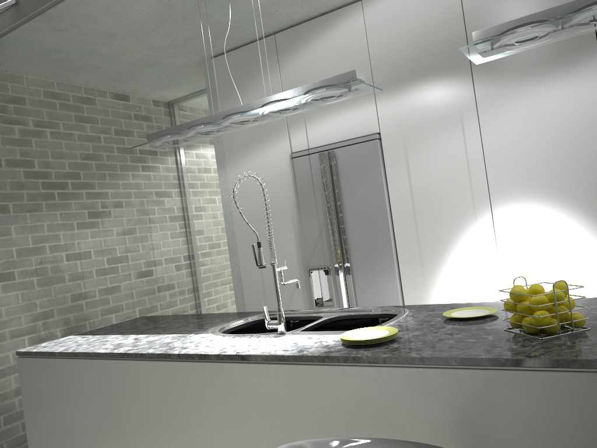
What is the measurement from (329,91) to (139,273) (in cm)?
329

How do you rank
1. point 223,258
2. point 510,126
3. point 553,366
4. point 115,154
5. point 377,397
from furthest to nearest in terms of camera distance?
point 223,258 > point 115,154 > point 510,126 > point 377,397 > point 553,366

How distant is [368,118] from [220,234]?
7.47 ft

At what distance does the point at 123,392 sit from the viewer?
2.39 metres

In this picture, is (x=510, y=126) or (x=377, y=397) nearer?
(x=377, y=397)

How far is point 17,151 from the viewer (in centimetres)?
413

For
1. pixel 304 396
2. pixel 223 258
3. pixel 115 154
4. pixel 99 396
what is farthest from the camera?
pixel 223 258

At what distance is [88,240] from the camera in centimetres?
458

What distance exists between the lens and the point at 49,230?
4.28 m

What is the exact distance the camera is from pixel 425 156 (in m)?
3.50

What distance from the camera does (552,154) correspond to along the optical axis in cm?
309

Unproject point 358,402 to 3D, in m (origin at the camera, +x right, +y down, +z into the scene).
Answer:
(0.20, 0.60, 1.74)

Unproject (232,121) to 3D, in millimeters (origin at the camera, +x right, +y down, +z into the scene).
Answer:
(-344, -539, 2709)

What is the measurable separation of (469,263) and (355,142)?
3.80ft

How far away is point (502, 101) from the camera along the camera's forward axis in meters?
3.22

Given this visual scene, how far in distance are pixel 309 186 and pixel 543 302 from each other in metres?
2.46

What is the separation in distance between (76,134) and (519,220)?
3713 mm

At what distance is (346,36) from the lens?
3754mm

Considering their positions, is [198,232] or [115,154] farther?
[198,232]

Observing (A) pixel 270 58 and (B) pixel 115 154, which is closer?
(A) pixel 270 58

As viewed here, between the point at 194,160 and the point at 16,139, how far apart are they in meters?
1.77

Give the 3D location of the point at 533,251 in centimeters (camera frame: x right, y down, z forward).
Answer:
(144, 17, 318)

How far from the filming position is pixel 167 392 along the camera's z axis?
7.33ft
